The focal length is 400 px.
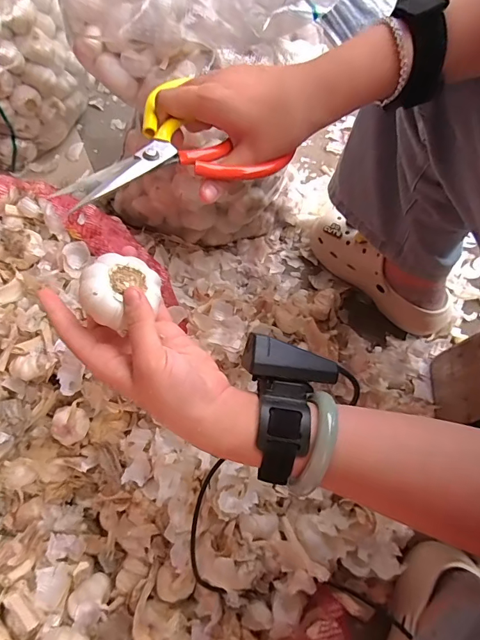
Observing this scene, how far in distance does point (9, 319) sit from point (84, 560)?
0.951ft

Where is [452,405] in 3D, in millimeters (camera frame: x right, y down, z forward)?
(294, 117, 570)

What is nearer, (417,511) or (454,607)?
(417,511)

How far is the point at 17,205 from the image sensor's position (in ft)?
1.686

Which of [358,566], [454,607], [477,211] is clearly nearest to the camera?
[477,211]

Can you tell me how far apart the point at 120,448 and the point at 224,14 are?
0.516 metres

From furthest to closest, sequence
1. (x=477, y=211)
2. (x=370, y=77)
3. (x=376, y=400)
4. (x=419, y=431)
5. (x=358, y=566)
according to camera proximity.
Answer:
(x=376, y=400) → (x=358, y=566) → (x=477, y=211) → (x=419, y=431) → (x=370, y=77)

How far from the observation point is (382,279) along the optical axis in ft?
1.990

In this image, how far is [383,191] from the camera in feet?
1.715

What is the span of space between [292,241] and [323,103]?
0.441 m

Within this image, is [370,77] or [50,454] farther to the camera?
[50,454]

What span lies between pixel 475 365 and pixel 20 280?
0.602 meters

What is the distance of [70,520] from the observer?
1.544ft

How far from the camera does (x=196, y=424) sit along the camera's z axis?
0.272 metres

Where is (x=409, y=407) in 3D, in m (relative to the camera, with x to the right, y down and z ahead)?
(0.241, 0.124, 0.587)

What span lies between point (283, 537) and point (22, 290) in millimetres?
436

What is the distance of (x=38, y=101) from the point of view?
637 millimetres

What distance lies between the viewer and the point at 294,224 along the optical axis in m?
0.696

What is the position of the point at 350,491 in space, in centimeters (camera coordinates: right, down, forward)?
(7.4, 11.5, 27.8)

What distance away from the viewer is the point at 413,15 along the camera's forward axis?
0.244 m

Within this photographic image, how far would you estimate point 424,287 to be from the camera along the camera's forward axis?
57.1 cm

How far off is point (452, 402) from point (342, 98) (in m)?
0.464

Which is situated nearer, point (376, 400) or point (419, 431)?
point (419, 431)
